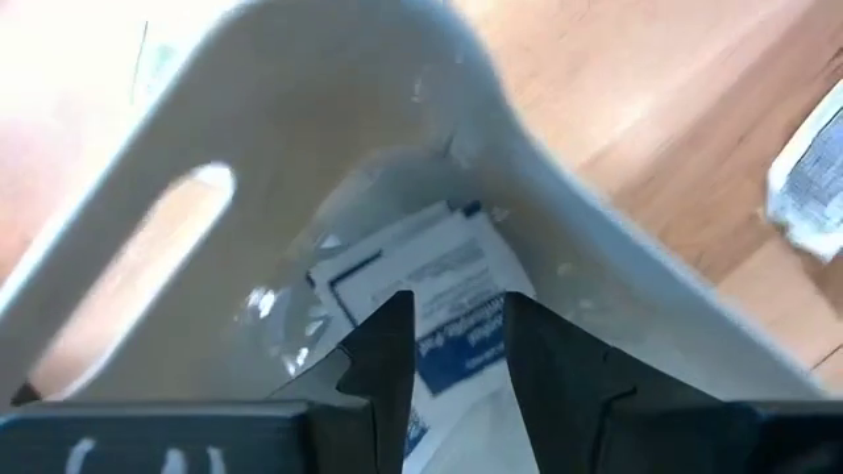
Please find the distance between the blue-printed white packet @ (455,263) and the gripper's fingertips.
Close to 0.027m.
